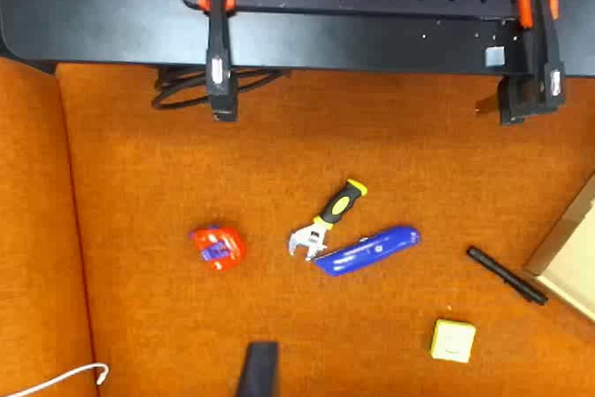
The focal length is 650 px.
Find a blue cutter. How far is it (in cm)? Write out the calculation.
Position in the image: (369, 249)
Edge pixels: (323, 270), (417, 230)
Size in pixels = √((417 − 323)² + (270 − 230)²) = 102 px
Physical size ≈ 13.5 cm
Depth = focal length × physical size / size in pixels = 650 × 13.5 / 102 = 86.0 cm
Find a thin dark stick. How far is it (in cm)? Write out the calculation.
Position in the image: (507, 275)
Edge pixels: (468, 246), (545, 304)
Size in pixels = √((545 − 468)² + (304 − 246)²) = 96 px
Physical size ≈ 13.3 cm
Depth = focal length × physical size / size in pixels = 650 × 13.3 / 96 = 90.1 cm
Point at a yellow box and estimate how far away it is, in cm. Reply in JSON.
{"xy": [452, 341], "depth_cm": 89.8}
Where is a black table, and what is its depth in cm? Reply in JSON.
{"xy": [374, 42], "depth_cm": 54.0}
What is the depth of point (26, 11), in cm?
53.5
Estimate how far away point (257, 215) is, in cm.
86.4
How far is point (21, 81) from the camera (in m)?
0.75
